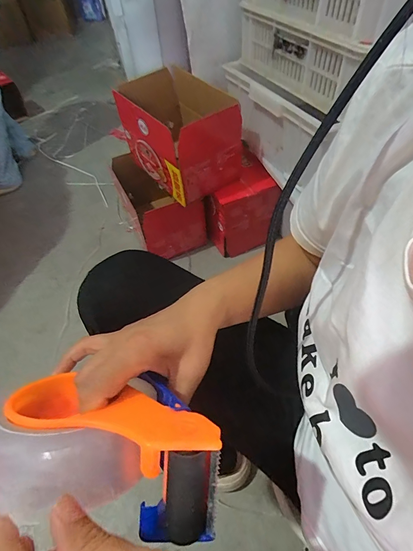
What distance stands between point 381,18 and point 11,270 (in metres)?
1.177

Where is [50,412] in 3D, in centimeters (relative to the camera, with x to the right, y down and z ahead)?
(-12.6, 11.0, 25.9)

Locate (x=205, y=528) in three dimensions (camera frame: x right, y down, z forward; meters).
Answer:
(0.000, 0.142, 0.182)

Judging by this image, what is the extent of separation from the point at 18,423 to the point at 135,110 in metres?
0.812

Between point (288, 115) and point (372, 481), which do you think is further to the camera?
point (288, 115)

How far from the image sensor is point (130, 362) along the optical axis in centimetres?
22.6

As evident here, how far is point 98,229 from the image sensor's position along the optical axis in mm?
1112

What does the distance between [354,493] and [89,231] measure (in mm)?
1078

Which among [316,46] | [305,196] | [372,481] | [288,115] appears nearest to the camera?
[372,481]

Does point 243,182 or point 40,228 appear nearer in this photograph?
point 243,182

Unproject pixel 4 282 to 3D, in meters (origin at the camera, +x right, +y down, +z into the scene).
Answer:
(-0.675, 0.024, 1.078)

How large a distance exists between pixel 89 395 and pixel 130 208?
3.194 ft

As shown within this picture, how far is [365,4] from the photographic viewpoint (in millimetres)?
482

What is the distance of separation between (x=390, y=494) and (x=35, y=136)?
196.1cm

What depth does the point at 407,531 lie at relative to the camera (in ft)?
0.492

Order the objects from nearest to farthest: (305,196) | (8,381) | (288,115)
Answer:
(305,196) → (288,115) → (8,381)

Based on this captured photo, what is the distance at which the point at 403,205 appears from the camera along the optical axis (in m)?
0.178

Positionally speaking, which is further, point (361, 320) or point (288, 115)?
point (288, 115)

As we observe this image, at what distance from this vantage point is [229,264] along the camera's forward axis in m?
1.007

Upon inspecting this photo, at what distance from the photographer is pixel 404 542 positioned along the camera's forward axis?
0.495 feet

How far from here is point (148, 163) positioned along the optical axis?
0.861m

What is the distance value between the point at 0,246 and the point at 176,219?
66.6 cm

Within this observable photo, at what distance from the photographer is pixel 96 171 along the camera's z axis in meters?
1.463
